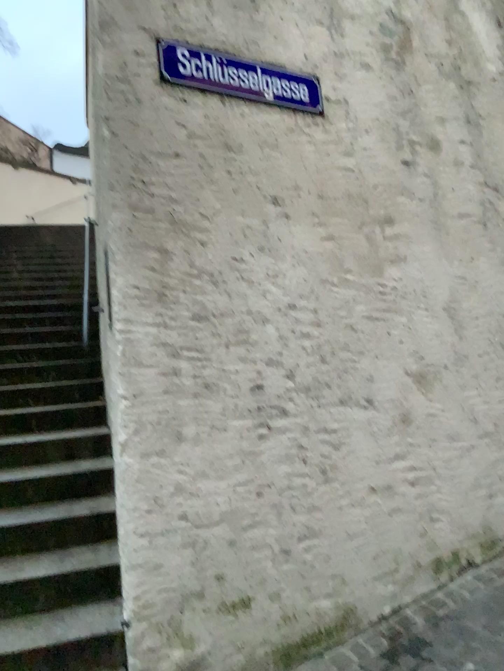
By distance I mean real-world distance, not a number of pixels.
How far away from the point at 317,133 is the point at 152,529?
206cm

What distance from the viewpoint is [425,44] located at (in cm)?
349

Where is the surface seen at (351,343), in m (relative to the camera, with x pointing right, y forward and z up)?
(0.50, 2.75, -0.07)

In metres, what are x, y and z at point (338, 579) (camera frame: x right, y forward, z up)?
(0.39, 2.45, -1.11)

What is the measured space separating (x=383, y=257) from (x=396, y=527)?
1.36 m

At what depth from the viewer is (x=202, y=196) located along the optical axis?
2.47 m

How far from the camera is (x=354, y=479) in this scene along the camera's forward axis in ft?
8.52

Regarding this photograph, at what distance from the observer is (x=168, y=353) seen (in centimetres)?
225

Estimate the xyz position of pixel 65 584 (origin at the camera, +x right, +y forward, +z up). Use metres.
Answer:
(-0.86, 2.61, -1.20)

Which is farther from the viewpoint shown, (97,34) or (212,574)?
(97,34)

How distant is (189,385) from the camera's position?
2275 millimetres

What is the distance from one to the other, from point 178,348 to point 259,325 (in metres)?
0.41

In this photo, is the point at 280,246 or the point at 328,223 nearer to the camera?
the point at 280,246

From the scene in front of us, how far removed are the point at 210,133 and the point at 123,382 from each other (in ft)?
3.98

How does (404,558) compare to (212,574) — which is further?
(404,558)

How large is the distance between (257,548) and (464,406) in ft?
4.82

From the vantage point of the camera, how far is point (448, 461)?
2.94 metres

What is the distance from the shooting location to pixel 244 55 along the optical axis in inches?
108

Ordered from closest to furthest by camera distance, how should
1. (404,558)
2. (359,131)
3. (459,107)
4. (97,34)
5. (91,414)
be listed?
(97,34) < (404,558) < (359,131) < (459,107) < (91,414)

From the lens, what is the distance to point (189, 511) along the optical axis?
2.17 metres

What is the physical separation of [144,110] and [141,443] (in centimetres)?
138

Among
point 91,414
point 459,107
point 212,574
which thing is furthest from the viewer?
point 91,414

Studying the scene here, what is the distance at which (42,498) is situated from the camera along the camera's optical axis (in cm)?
310
